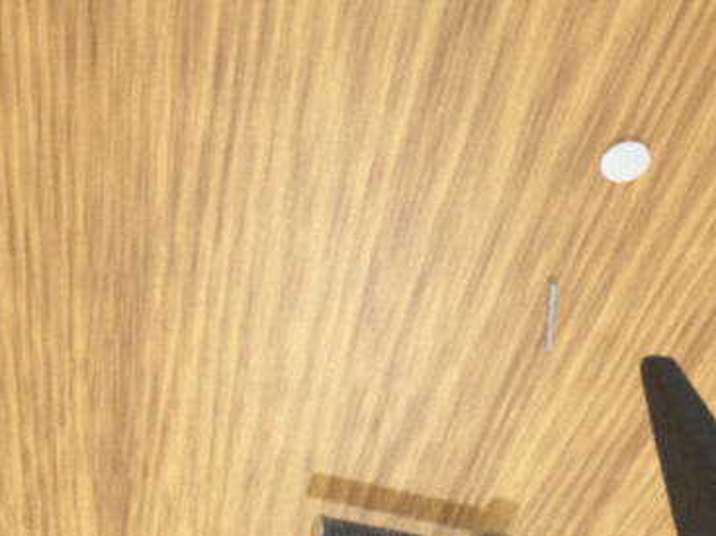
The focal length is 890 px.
ok so the surface at <177, 400> and the surface at <358, 214>, which one is further away from the camera in this shot -> The surface at <177, 400>
Is the coin at <625, 161> nearer the camera than the surface at <445, 364>, or is it the reverse? -> The coin at <625, 161>
how far away is the surface at <552, 268> from the camera in this shot
Use meters. -> 0.391 m
What depth would a depth sensor at the camera report for the surface at <544, 243> in meters? -> 0.382 m
If I'm looking through this camera, how far away is the surface at <42, 402> in meters? -> 0.439 m
From the viewpoint of this shot, is the surface at <417, 87> under 0.2 m away? Answer yes or no. -> No
